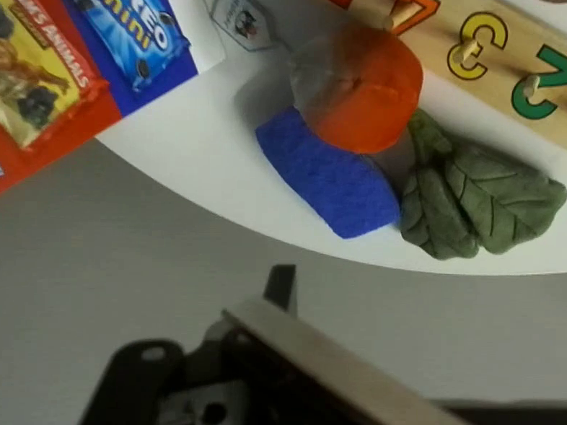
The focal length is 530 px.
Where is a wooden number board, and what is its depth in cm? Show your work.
Pixel: (498, 71)
Endpoints: (459, 87), (507, 2)
Apparent size = sqrt((507 - 459)**2 + (87 - 2)**2) = 98 px
Physical size ~ 5.5 cm
Depth = focal length * physical size / apparent size = 530 * 5.5 / 98 = 29.7 cm
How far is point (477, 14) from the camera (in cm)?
30.0
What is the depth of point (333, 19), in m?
0.34
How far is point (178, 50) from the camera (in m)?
0.35
